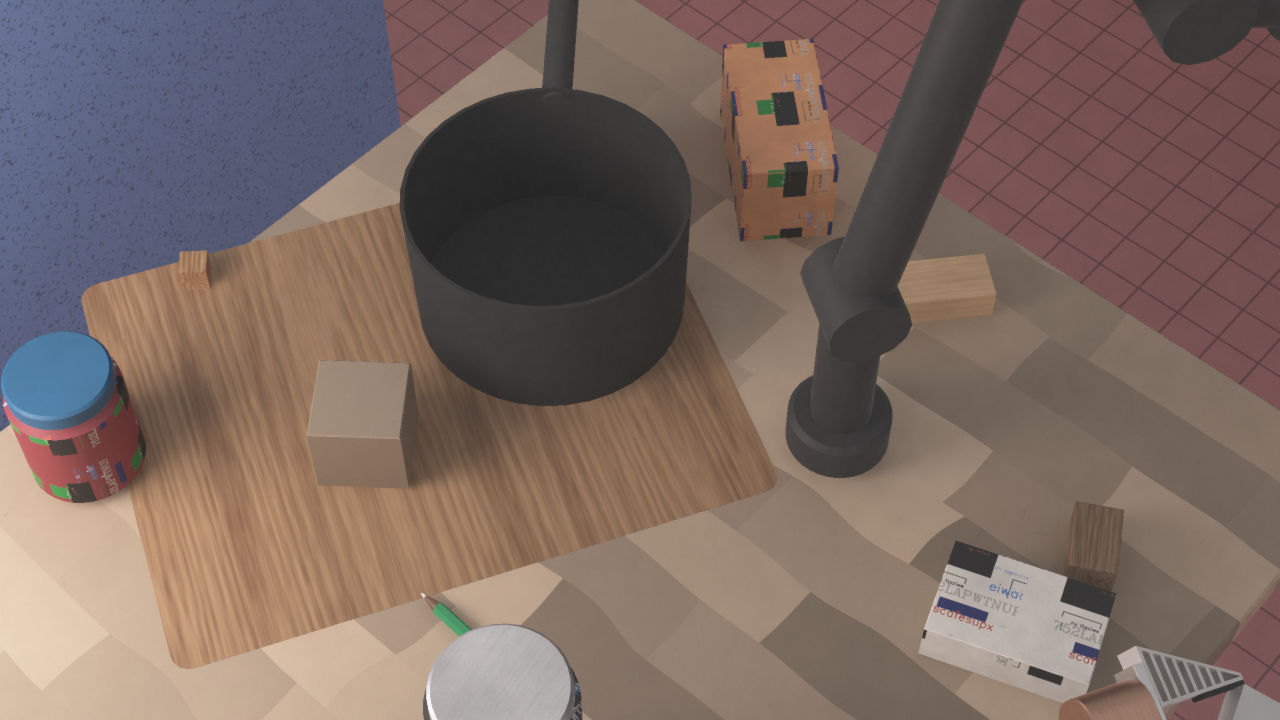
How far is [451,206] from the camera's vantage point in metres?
1.50

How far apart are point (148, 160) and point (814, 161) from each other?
69.8 cm

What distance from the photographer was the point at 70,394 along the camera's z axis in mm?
1315

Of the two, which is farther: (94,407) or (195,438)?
(195,438)

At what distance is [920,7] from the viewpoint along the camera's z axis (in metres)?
2.74

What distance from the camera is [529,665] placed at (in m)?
1.14

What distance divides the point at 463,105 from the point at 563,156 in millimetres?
136

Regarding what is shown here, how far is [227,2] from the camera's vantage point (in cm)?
182.5

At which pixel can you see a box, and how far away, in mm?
(778,140), 1479 mm

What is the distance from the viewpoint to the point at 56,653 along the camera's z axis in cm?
131.9

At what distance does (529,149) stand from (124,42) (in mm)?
455

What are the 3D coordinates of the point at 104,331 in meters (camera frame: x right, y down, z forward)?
(-0.386, -0.021, 1.473)

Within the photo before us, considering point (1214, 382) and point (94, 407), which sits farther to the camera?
point (1214, 382)

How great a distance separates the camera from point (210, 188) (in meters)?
1.96

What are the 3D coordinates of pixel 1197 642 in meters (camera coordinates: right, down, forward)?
(0.361, 0.183, 1.323)

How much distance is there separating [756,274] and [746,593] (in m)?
0.27

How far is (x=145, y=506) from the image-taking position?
1.39 m

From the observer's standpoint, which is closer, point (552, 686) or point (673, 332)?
point (552, 686)

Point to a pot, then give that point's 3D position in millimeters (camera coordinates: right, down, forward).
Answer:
(548, 237), at (-68, -91, 1519)
